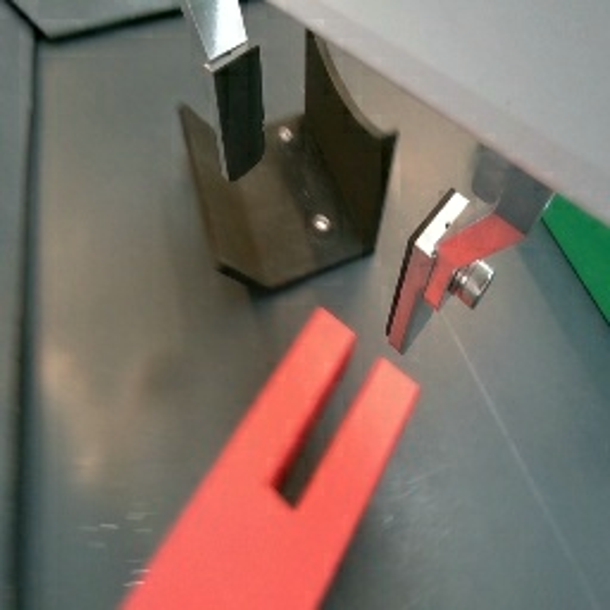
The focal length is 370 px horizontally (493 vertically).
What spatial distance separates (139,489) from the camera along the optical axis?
191 millimetres

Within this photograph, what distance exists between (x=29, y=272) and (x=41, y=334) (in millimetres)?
43

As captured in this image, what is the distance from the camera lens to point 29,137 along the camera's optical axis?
0.304 meters

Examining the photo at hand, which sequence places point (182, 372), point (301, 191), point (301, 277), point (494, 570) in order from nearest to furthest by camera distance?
point (494, 570) → point (182, 372) → point (301, 277) → point (301, 191)

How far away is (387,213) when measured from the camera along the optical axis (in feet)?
0.895

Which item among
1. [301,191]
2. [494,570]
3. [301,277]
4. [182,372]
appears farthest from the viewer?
[301,191]

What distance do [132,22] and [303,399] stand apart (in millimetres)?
366

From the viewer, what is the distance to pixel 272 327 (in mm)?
232

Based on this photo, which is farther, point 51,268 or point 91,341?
point 51,268

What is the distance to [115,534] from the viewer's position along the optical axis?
0.182 m

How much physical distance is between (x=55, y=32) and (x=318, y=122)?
0.283m

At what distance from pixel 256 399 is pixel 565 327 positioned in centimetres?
19.6

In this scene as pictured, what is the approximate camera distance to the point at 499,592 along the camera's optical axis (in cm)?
17.2

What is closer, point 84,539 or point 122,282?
point 84,539

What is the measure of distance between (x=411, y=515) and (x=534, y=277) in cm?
15.2

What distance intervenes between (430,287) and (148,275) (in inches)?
7.66

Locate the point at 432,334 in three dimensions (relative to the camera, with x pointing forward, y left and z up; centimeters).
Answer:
(23.0, -8.3, -1.4)

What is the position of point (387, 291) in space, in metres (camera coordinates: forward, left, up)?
(0.243, -0.058, 0.006)

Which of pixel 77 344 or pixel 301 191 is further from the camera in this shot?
pixel 301 191

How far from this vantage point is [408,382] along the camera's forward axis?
0.190 meters

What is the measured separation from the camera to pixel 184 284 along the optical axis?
246 mm

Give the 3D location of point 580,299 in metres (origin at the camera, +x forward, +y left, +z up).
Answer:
(0.241, -0.185, 0.003)

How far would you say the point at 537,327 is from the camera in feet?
0.761
